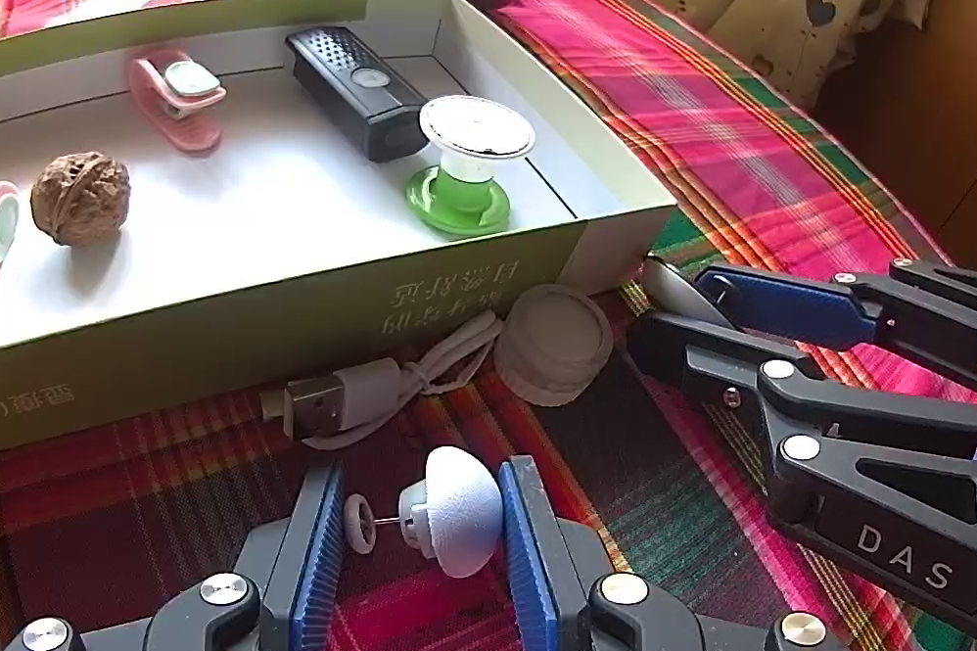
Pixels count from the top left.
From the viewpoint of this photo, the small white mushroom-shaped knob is 10.4 cm away.
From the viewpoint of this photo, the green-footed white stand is 16.7 cm away.
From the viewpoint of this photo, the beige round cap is 14.3 cm away.
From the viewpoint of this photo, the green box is 11.7 cm away.
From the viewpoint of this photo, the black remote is 18.4 cm away.
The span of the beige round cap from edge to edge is 2.7 cm.
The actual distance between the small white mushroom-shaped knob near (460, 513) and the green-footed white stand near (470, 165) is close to 10.1 cm.
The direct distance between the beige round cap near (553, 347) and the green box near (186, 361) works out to 8.4 cm.
